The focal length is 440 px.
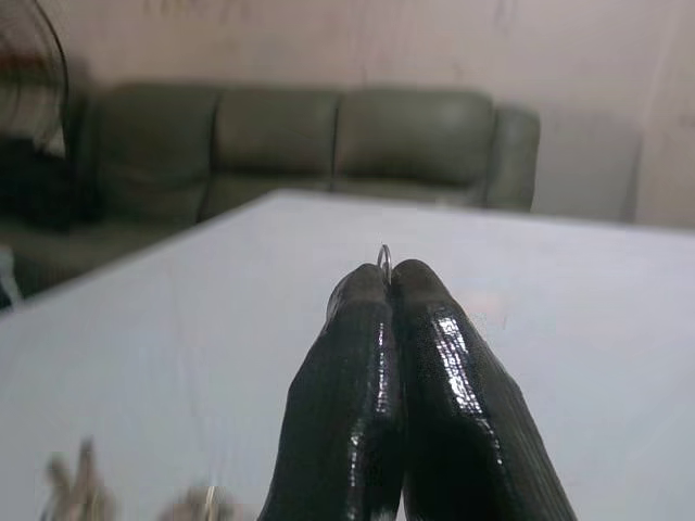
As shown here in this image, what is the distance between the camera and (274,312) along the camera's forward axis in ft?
1.271

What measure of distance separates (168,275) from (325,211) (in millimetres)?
438

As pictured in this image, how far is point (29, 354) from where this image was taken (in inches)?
12.29

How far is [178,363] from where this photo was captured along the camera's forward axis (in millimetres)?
311

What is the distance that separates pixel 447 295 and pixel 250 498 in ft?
0.612

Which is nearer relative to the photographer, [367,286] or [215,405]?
[367,286]

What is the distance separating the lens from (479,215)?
883 millimetres

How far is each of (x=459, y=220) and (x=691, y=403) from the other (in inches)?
23.19

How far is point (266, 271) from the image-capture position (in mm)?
472

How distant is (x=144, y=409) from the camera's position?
0.266 metres

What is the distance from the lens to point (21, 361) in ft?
0.994

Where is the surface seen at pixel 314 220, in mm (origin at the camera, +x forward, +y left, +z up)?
(805, 69, 62)

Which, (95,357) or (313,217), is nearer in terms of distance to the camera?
(95,357)

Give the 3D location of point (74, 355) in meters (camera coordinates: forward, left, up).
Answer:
(0.314, 0.204, -0.075)

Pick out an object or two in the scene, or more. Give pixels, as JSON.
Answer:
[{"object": "thin metal ring", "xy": [384, 251]}]

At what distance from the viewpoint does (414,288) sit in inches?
3.13

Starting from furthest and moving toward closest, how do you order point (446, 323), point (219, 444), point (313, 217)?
point (313, 217) → point (219, 444) → point (446, 323)
